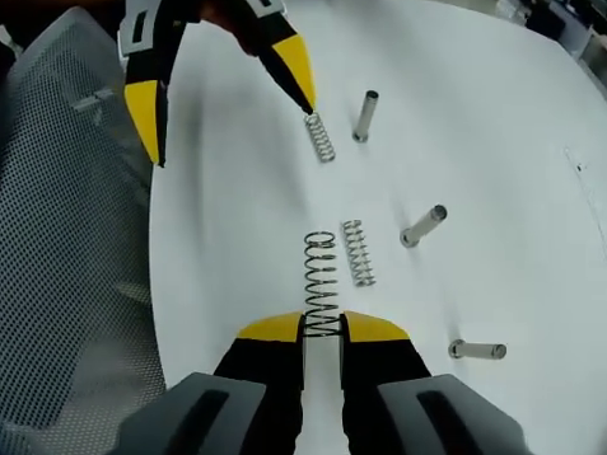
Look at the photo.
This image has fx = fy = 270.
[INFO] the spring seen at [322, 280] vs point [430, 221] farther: the spring seen at [322, 280]
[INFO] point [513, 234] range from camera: 21.9cm
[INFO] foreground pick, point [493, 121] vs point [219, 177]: point [219, 177]
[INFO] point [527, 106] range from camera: 29.8cm
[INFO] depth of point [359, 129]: 23.6cm
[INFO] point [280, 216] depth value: 22.3cm
